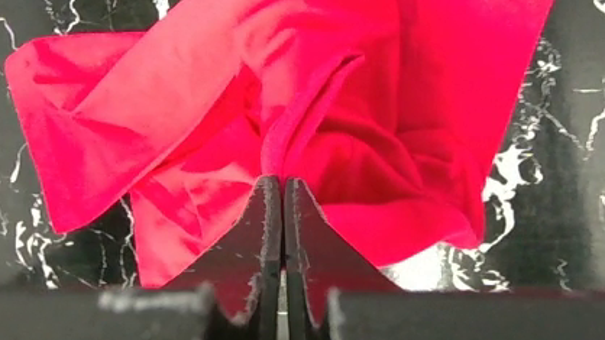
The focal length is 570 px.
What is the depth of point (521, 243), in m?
0.382
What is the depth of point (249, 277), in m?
0.084
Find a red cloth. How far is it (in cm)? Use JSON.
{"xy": [426, 15], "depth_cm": 34.9}
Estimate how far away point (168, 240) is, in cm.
40.9
